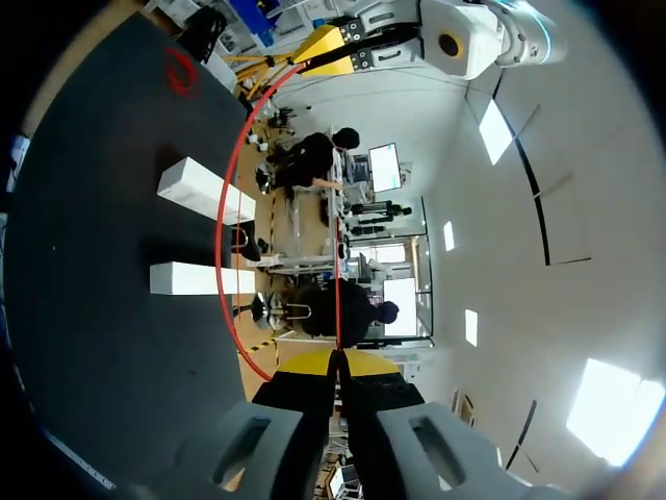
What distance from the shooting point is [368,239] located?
5363mm

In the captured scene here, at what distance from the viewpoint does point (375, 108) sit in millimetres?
2587

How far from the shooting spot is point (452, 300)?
14.160 feet

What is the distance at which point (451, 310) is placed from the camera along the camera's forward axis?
14.405ft

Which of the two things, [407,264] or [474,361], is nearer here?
[474,361]

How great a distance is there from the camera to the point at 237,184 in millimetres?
1787

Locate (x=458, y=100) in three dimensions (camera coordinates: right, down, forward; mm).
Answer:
(1705, -2199, 2198)

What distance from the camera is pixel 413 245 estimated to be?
5.21 metres

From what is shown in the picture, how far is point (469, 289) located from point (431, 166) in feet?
8.82

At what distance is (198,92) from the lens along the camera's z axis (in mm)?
434

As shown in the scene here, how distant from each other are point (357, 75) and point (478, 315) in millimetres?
3773

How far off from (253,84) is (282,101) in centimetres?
72.8

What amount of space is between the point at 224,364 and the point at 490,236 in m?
3.06

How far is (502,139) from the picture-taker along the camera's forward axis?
160.5 centimetres

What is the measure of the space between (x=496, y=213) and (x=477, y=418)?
3049 mm

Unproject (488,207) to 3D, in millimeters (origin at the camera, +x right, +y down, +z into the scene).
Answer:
(1990, -626, 2374)

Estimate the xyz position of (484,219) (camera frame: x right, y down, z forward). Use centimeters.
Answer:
(203.7, -49.9, 255.3)

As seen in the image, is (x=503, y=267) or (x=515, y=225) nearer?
(x=515, y=225)

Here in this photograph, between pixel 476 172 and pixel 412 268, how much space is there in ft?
9.87

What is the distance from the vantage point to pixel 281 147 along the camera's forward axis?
99.45 inches

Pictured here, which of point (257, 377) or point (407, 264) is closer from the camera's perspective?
point (257, 377)

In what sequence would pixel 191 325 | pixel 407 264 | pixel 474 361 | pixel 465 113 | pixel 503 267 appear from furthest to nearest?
pixel 407 264 > pixel 474 361 > pixel 465 113 > pixel 503 267 > pixel 191 325

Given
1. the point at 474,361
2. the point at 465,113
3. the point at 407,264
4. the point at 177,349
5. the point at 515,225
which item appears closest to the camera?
the point at 177,349
